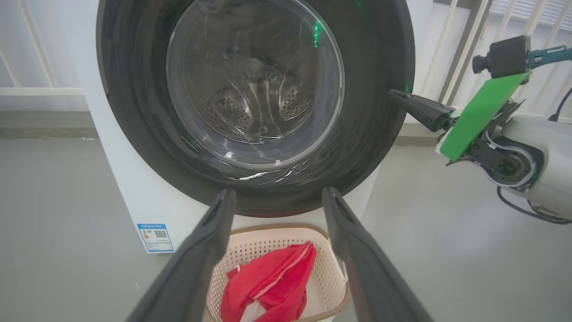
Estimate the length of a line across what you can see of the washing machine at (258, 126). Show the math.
True span ≈ 55.9 cm
Opposite edges: (96, 126), (400, 126)
Span in pixels = 400 − 96 = 304 px
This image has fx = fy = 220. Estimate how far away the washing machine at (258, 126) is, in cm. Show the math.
Depth = focal length × true span ÷ span in pixels = 220 × 55.9 ÷ 304 = 40.5 cm
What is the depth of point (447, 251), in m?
0.727
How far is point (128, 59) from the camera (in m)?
0.336
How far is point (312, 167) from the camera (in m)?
0.473
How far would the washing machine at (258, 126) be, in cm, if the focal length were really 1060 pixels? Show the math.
Depth = focal length × true span ÷ span in pixels = 1060 × 55.9 ÷ 304 = 194.9 cm
